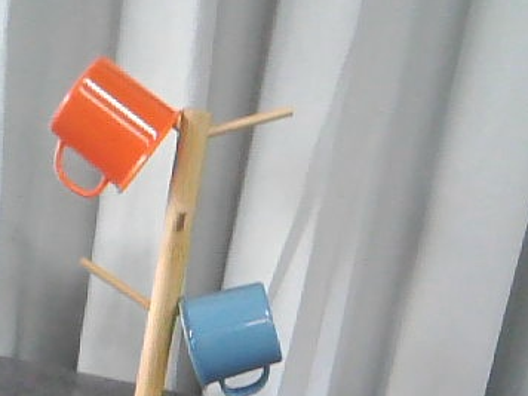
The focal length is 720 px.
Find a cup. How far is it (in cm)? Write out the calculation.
Pixel: (227, 325)
Edge pixels: (191, 353), (276, 331)
Size in the image = sqrt((276 - 191)^2 + (353 - 331)^2) = 88 px
Actual size: about 6.6 cm
Depth = focal length * actual size / size in the image = 720 * 6.6 / 88 = 54.0 cm
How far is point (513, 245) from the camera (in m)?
0.662
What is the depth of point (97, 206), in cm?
72.9
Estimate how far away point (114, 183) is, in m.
0.517
